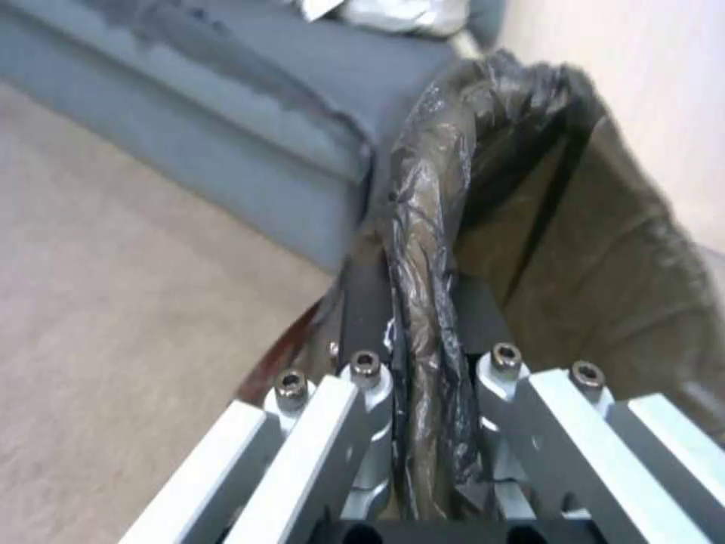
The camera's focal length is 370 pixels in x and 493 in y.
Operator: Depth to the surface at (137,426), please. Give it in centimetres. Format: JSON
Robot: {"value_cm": 48.5}
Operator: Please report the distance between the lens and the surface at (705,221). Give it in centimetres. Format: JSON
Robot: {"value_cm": 107.5}
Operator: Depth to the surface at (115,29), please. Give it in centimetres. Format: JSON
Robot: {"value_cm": 69.9}
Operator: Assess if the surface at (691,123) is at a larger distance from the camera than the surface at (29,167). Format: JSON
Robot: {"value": true}
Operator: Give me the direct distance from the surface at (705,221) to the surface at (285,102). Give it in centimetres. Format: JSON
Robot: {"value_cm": 121.6}
